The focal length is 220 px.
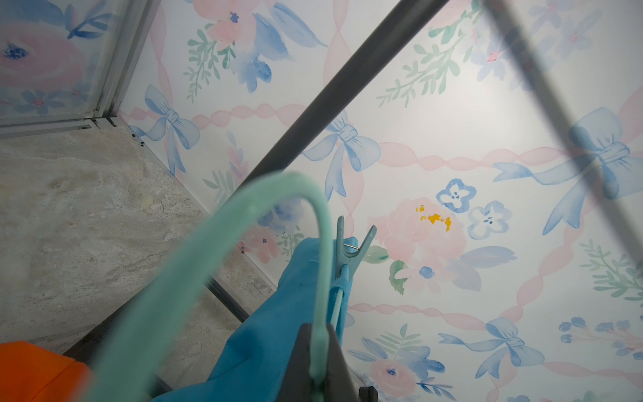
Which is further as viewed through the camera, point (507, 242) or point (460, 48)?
point (507, 242)

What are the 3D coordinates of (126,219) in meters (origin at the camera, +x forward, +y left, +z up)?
(0.412, 0.350, -0.025)

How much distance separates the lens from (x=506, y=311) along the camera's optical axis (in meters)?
0.470

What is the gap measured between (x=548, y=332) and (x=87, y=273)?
33.25 inches

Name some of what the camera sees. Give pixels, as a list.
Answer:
- mint wire hanger [243, 222]

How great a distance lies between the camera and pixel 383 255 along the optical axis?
0.497 m

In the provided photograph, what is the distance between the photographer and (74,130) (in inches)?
17.12

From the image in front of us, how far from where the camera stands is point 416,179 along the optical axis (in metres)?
0.420

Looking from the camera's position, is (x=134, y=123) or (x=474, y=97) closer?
(x=474, y=97)

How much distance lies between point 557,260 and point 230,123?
668 millimetres

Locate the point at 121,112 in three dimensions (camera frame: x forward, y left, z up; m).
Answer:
(0.517, 0.450, 0.198)

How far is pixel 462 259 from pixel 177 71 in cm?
67.1

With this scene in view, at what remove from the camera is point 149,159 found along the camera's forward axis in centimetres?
50.3

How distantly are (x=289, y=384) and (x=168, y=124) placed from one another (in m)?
0.583

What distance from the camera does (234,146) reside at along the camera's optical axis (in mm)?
482

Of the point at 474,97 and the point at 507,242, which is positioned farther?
the point at 507,242

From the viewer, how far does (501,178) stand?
1.260 feet

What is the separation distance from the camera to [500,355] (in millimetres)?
513
